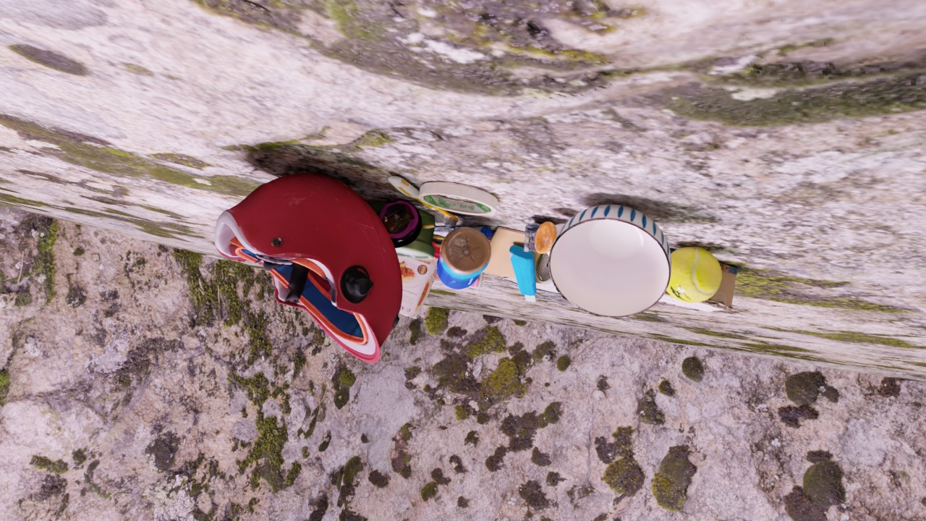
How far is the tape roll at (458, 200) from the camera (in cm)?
72.2
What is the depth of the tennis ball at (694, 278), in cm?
76.2
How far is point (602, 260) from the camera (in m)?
0.628
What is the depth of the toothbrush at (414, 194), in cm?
77.2
